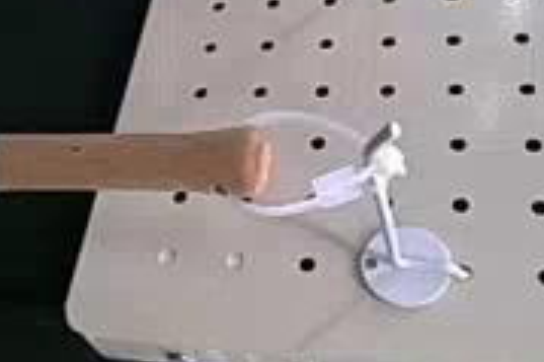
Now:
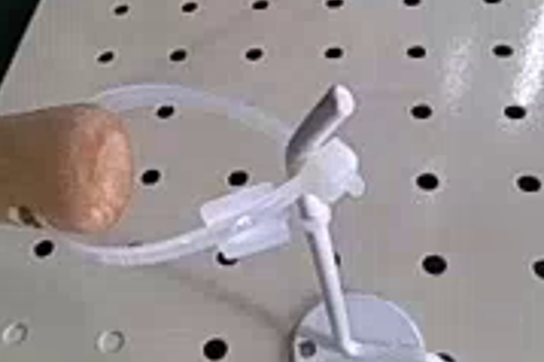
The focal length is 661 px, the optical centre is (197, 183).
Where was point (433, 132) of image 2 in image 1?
[464, 106]
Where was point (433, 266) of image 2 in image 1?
[459, 206]
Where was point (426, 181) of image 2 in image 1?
[457, 144]
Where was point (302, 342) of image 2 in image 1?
[367, 258]
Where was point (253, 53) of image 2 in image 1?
[326, 43]
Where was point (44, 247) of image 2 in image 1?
[180, 196]
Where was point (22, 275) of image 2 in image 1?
[167, 216]
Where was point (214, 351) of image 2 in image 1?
[306, 266]
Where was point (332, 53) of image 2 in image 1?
[388, 42]
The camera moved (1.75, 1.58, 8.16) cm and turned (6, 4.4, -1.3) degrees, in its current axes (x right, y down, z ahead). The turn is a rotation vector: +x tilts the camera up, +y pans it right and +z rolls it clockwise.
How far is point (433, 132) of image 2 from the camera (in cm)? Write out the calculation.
In image 1: (464, 106)
Lens distortion: small
Corrected for the turn = (464, 106) rotated by (-6, -4.4, 1.3) degrees = (406, 182)
Disparity in y = 182 - 132 = 50 px
Pixels from centre = 182 - 183 = -1 px
Depth = (focal length * move down - pixels from centre * move ahead) / disparity = (661 * 1.58 - (-1) * 8.16) / 50 = (1044.38 - (-8.16)) / 50 = 1052.54 / 50 = 21.1 cm
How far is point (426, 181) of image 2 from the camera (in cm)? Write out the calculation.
In image 1: (457, 144)
Lens distortion: small
Corrected for the turn = (457, 144) rotated by (-6, -4.4, 1.3) degrees = (400, 219)
Disparity in y = 219 - 181 = 38 px
Pixels from centre = 219 - 183 = 36 px
Depth = (focal length * move down - pixels from centre * move ahead) / disparity = (661 * 1.58 - 36 * 8.16) / 38 = (1044.38 - 293.76) / 38 = 750.62 / 38 = 19.8 cm
